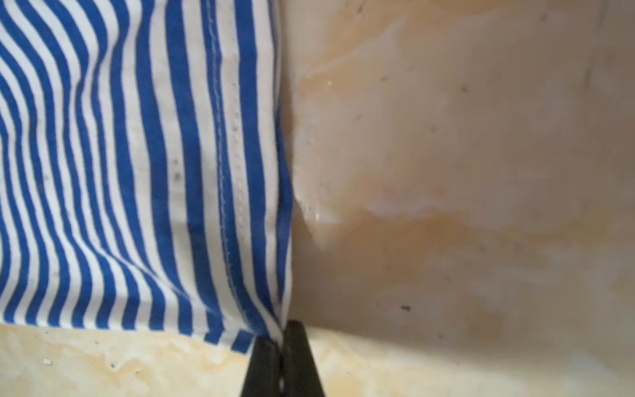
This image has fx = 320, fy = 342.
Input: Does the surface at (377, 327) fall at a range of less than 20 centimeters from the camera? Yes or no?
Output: yes
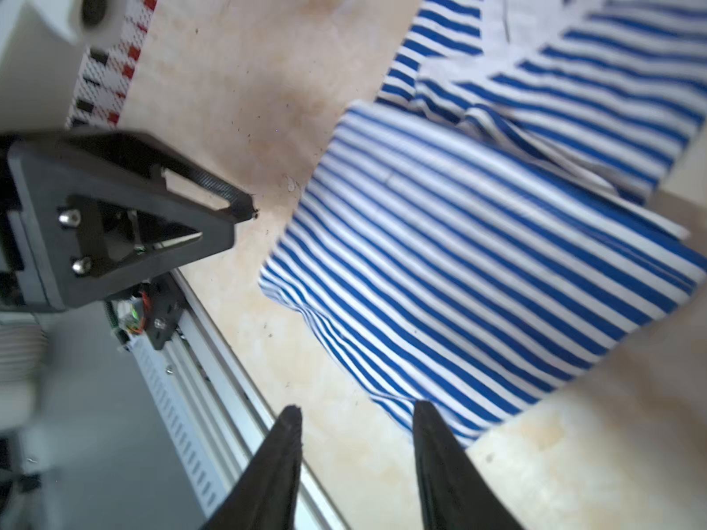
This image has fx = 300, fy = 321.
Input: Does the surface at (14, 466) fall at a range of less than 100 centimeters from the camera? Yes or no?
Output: yes
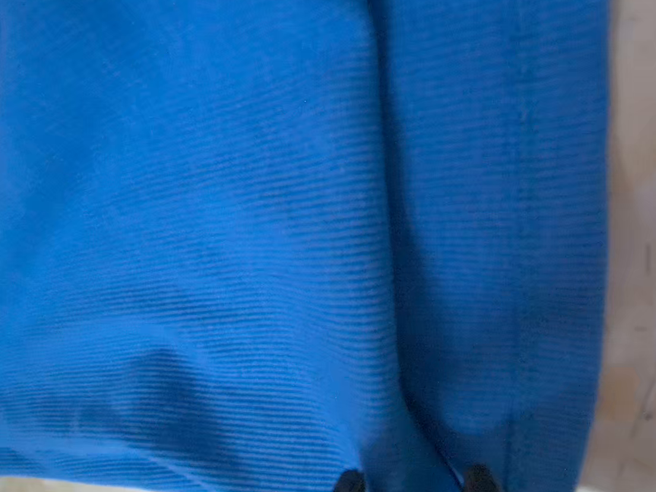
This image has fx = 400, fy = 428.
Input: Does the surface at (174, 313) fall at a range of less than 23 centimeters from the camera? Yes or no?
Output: yes
